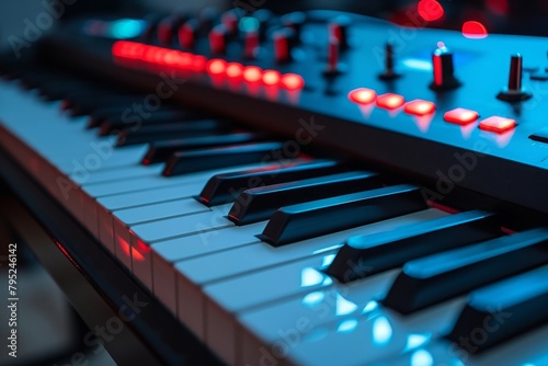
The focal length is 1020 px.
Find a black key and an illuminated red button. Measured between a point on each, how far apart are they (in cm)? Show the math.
Black key: at (411, 243), depth ≈ 44.7 cm
Illuminated red button: at (498, 124), depth ≈ 50.2 cm
Gap in the image plane ≈ 7.5 cm
Depth gap = 50.2 - 44.7 = 5.5 cm
Straight-line distance = √(gap in the image plane² + depth gap²) = √(7.5² + 5.5²) = 9.3 cm
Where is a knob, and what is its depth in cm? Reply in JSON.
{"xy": [514, 82], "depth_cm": 53.4}
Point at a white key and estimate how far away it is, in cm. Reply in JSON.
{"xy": [257, 262], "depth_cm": 44.9}
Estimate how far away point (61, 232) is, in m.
0.591
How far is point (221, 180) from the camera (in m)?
0.535
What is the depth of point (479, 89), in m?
0.563
